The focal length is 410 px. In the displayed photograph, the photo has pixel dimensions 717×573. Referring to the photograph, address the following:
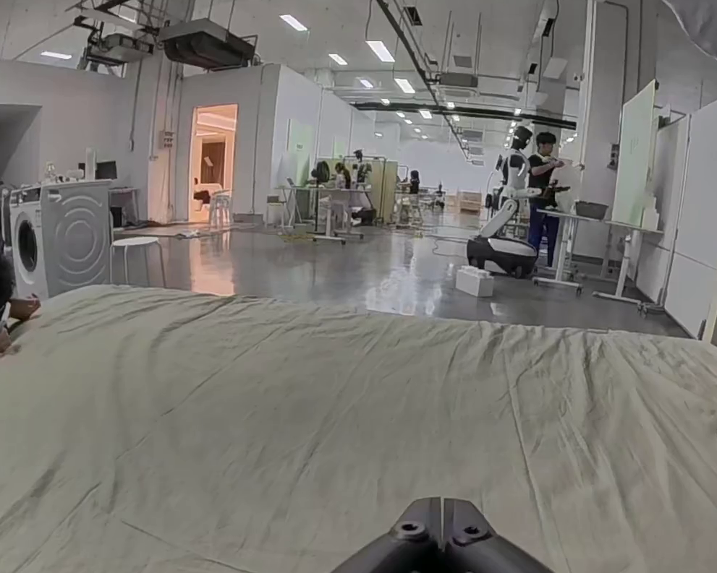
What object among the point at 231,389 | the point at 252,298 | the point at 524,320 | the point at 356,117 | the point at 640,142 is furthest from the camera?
the point at 356,117

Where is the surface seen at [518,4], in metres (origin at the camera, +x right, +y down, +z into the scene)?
(2.419, -4.933, 5.640)

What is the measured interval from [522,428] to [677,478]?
222 millimetres

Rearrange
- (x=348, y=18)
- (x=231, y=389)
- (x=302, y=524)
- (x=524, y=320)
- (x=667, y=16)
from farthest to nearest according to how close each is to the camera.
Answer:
(x=348, y=18) → (x=667, y=16) → (x=524, y=320) → (x=231, y=389) → (x=302, y=524)

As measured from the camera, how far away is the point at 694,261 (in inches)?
89.00

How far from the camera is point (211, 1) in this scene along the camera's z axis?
5824mm

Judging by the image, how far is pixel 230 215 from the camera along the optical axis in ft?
22.931

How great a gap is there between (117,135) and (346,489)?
27.638ft

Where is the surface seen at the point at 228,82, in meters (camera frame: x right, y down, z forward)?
(-2.543, -3.793, 6.985)

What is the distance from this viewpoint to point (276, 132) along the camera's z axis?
6.940 meters

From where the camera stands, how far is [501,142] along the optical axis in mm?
6515

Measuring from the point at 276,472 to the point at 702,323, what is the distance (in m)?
2.788

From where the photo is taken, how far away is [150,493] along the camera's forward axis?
0.367 metres

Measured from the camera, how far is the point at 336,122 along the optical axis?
25.949ft

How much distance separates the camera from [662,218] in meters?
2.978

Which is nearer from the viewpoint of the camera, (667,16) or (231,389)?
(231,389)

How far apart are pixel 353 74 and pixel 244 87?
207.0 cm

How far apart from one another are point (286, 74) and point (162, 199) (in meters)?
3.180

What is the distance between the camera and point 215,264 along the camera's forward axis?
435.0cm

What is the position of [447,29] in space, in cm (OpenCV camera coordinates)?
(141.9, -489.5, 670.8)

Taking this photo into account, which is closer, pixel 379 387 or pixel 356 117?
pixel 379 387

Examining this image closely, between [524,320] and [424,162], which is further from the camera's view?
[424,162]

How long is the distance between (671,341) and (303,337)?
35.48 inches
